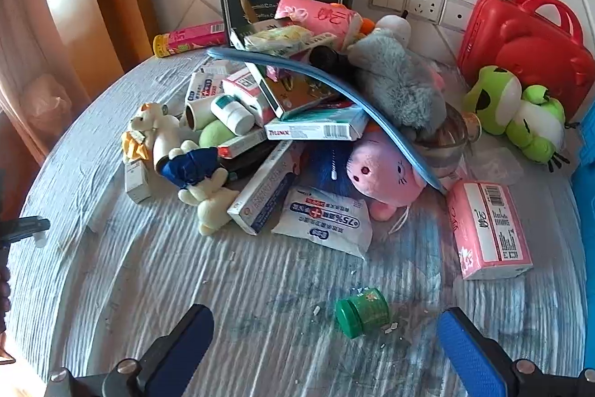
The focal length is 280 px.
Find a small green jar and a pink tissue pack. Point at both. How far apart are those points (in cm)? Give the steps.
Small green jar: at (360, 313), depth ≈ 25.0 cm
Pink tissue pack: at (491, 246), depth ≈ 27.3 cm
Difference across the image ≈ 16.5 cm
Depth difference = 27.3 - 25.0 = 2.3 cm
Straight-line distance = √(difference across the image² + depth difference²) = √(16.5² + 2.3²) = 16.7 cm
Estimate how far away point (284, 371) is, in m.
0.257
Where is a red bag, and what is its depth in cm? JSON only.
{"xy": [506, 33], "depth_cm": 33.5}
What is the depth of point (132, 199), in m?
0.329
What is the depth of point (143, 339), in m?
0.258
